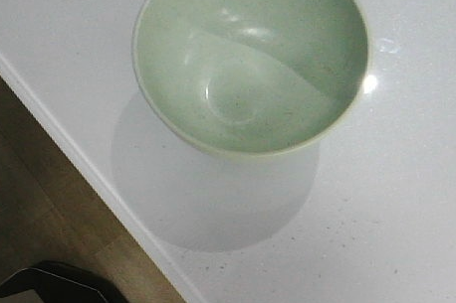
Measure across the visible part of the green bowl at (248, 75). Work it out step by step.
Actual span ≈ 12.2 cm
Edge pixels: (136, 75), (363, 75)
Span in the image = 363 - 136 = 227 px
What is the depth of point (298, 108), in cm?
31.2
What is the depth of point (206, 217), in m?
0.315
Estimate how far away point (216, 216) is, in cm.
31.5
